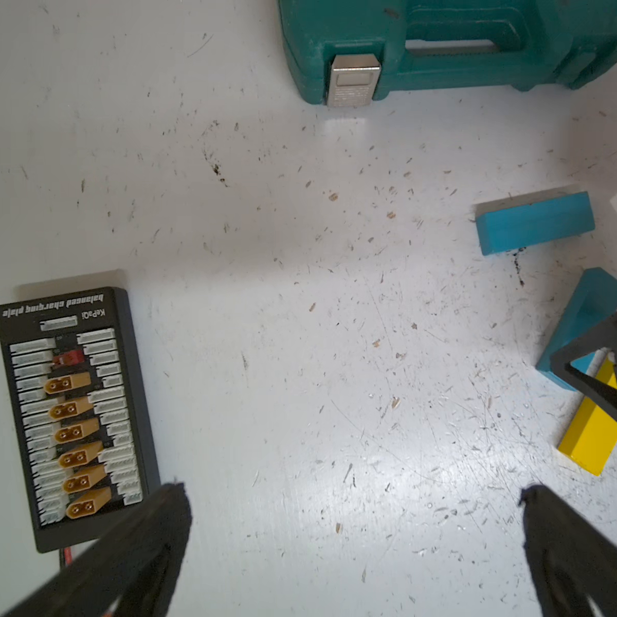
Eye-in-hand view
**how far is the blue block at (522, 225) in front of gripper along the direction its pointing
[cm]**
Roughly 19.9cm

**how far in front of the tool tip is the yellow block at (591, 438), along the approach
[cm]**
Roughly 13.4cm

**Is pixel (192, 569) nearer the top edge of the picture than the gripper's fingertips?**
Nope

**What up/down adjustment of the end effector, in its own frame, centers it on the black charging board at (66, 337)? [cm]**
Down 2.6cm

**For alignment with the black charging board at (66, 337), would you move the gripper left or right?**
Left

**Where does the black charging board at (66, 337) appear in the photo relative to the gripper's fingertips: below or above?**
Above

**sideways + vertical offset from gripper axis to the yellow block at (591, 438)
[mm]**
Right 185mm, down 120mm

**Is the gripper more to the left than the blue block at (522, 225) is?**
Yep

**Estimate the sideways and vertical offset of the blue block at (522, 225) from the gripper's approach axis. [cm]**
Right 12.9cm, up 2.0cm

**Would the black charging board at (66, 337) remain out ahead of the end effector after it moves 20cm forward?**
Nope

